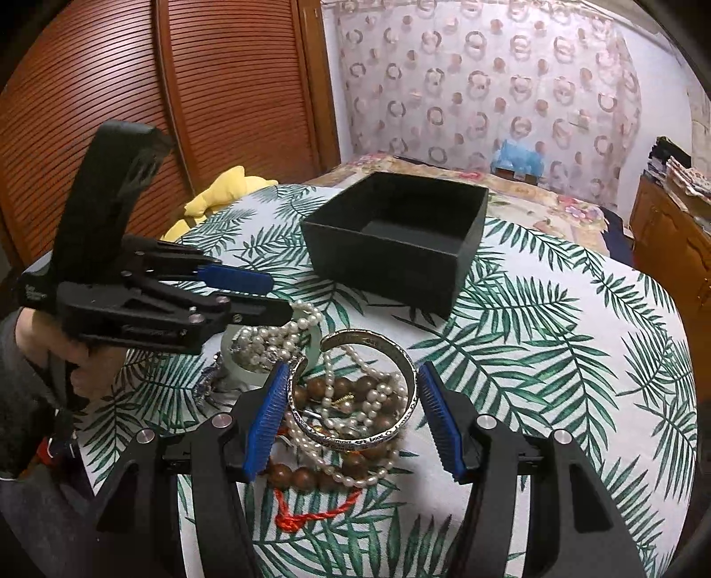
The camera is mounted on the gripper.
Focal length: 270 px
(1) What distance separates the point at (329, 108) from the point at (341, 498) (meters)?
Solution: 2.466
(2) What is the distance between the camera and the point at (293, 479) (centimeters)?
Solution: 11.8
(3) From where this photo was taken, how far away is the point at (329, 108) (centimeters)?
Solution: 188.2
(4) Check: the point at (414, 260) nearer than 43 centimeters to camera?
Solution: Yes.
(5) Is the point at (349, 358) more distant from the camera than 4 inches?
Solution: Yes.
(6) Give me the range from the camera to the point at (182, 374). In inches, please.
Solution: 7.3
